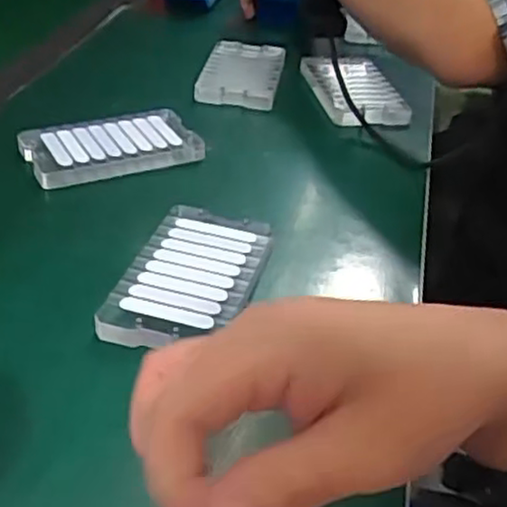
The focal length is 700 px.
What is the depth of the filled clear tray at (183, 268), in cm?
39.3
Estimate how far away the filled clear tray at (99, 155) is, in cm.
51.2
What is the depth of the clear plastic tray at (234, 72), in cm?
63.4
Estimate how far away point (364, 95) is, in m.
0.617
